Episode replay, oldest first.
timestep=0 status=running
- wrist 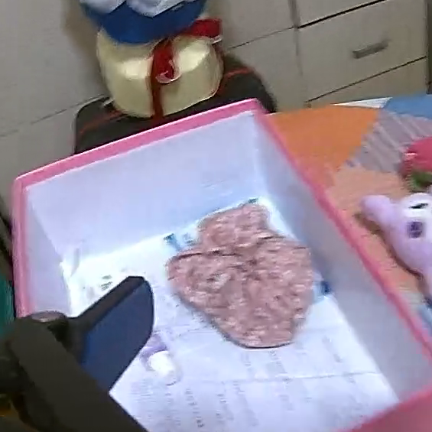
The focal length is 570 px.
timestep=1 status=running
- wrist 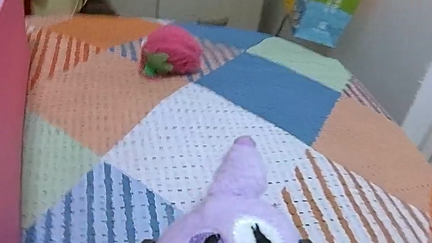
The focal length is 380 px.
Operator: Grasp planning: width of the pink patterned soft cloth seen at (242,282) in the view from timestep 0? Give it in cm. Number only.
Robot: 10.2
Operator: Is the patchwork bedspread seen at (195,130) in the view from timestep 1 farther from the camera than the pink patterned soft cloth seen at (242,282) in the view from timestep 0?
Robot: Nope.
